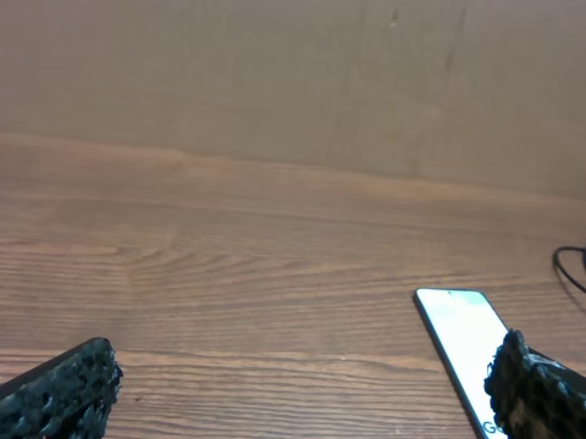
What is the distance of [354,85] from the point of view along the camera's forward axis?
58.5 cm

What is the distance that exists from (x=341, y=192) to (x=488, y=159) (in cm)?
28.9

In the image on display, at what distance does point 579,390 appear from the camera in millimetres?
67

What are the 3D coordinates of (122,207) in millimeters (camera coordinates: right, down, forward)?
(-189, -13, 448)

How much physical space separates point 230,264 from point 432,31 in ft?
1.440

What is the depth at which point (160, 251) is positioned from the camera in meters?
0.392

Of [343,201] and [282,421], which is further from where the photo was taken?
[343,201]

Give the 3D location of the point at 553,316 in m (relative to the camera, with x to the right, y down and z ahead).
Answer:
(0.270, 0.101, 0.395)

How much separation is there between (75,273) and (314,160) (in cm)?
39.2

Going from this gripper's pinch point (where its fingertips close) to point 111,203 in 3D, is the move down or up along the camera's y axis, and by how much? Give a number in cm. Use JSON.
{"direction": "up", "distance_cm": 5.2}

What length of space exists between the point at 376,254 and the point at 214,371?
0.232m

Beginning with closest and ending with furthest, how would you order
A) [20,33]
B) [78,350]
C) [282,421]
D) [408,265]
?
[78,350] → [282,421] → [408,265] → [20,33]

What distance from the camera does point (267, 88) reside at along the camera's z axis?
57.7 cm

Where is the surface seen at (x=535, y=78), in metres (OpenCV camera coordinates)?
(0.379, -0.221, 0.599)

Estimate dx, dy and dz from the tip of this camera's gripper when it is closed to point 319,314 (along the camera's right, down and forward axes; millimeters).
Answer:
(20, 50, 254)

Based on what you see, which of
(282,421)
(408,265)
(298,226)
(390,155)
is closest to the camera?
(282,421)

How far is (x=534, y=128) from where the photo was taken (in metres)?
0.641

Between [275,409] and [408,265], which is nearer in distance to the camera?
[275,409]

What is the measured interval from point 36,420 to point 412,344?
0.311m

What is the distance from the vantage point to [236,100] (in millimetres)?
583

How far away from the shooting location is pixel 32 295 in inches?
12.68

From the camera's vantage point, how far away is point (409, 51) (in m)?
0.567

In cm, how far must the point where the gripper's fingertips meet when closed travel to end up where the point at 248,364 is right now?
21.6

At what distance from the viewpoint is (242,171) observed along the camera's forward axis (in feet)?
1.893

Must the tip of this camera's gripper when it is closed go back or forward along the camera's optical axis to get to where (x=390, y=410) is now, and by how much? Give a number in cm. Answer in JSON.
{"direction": "forward", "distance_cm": 18.2}

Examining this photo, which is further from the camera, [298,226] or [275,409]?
[298,226]

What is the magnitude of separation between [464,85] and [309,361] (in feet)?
1.637
